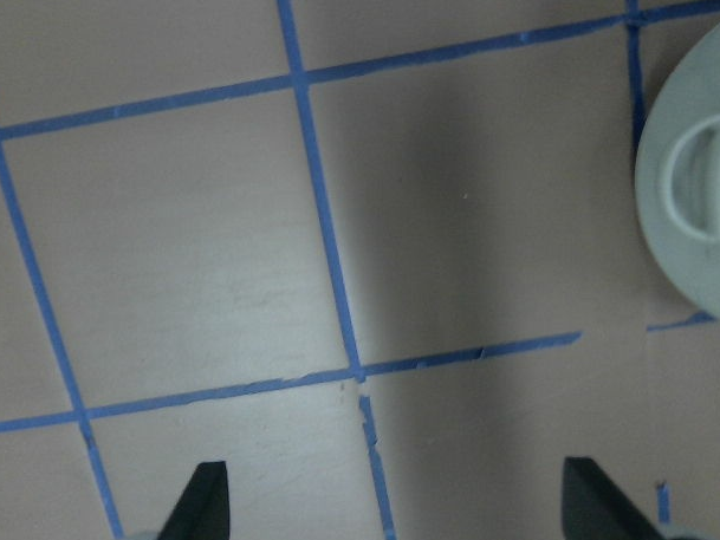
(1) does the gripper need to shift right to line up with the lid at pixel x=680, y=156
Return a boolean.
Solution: True
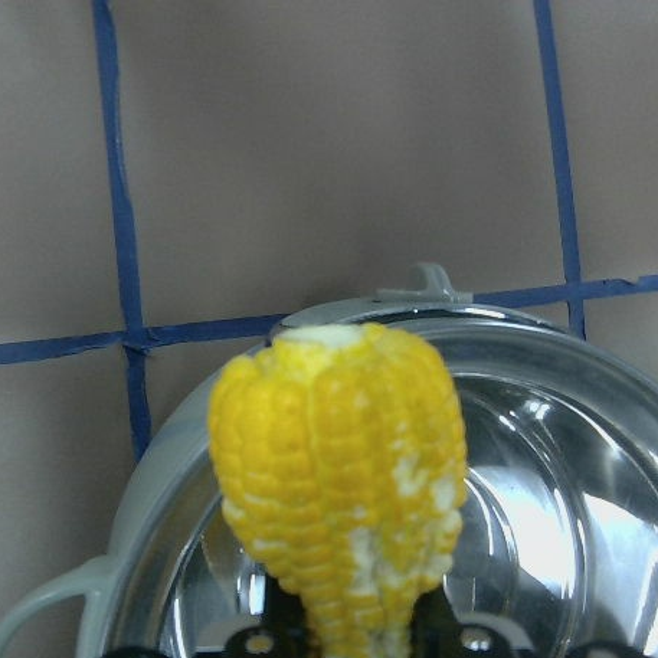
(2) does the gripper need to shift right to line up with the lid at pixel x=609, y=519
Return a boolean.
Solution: True
